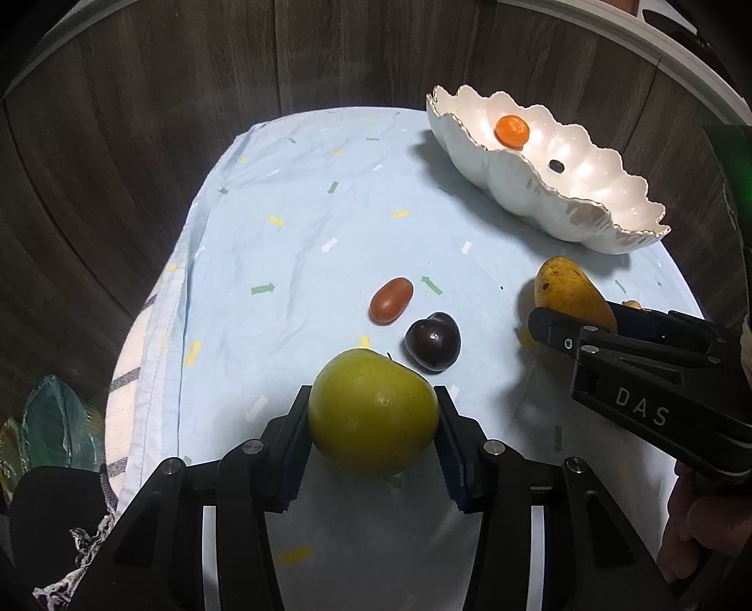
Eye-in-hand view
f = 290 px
If a cord tied at the lens exactly reached the green apple near (372,410), would it be too short for the oval reddish-brown fruit near (393,298)?
Answer: yes
Should the photographer's focus distance for the oval reddish-brown fruit near (393,298) be set farther or nearer compared with that for the green apple near (372,410)?
Answer: farther
